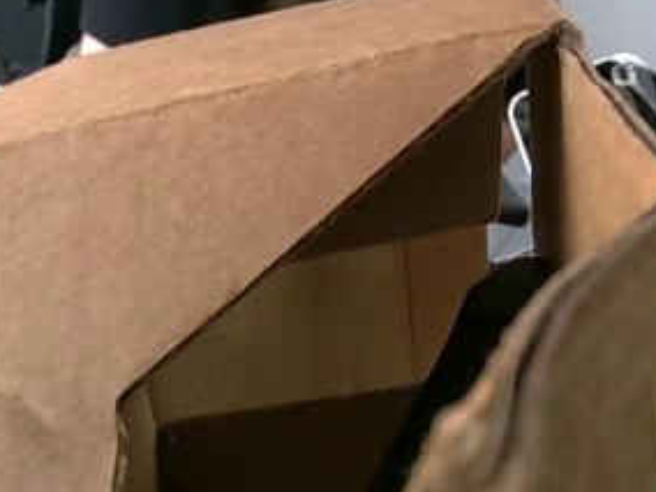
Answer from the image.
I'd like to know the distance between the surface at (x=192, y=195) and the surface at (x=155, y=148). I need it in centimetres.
Roughly 0.5 cm in a straight line.
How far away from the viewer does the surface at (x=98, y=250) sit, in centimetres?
Estimated at 6.5 cm.
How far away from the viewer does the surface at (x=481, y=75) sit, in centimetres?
It's roughly 6.3 cm from the lens.
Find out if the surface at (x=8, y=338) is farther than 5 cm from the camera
Yes
